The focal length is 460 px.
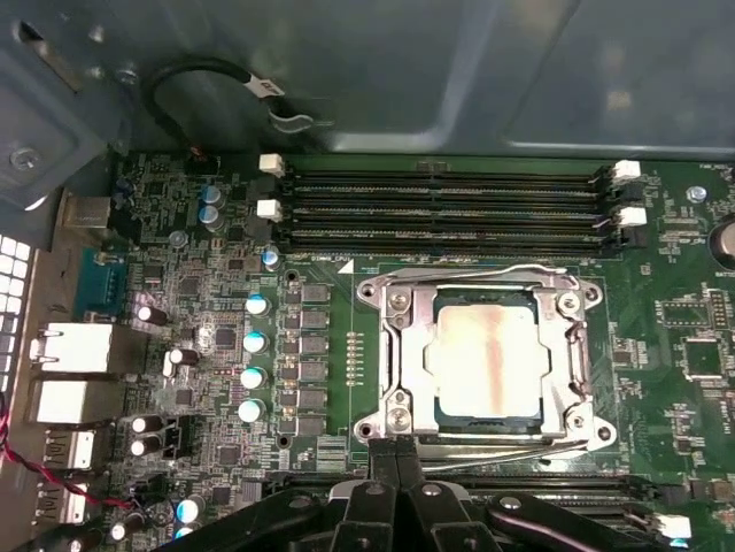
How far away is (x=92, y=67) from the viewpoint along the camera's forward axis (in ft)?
0.46

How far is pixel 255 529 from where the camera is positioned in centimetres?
9.4

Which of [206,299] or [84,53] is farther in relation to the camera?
[206,299]

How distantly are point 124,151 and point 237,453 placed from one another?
0.12m

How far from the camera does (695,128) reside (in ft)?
0.60

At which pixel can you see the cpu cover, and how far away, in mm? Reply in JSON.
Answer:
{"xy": [481, 291], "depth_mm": 189}

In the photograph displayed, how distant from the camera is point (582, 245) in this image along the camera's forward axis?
19.2cm

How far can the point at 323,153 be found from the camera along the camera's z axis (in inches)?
8.13

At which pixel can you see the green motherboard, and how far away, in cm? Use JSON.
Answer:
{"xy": [689, 298], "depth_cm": 19.2}

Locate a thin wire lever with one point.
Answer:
[505, 458]

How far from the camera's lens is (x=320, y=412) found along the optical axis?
0.18 meters

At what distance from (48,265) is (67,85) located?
0.07 meters

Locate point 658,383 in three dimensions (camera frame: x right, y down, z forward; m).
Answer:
(0.120, 0.042, 0.184)

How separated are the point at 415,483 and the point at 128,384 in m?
0.12

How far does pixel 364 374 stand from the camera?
0.601ft

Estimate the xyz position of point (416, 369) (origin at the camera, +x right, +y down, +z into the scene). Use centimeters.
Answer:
(2.0, 3.5, 17.8)

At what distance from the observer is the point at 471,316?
181mm

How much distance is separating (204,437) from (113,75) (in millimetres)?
134

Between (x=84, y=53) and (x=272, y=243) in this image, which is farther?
(x=272, y=243)

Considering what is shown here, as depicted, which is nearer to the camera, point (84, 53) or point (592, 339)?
point (84, 53)
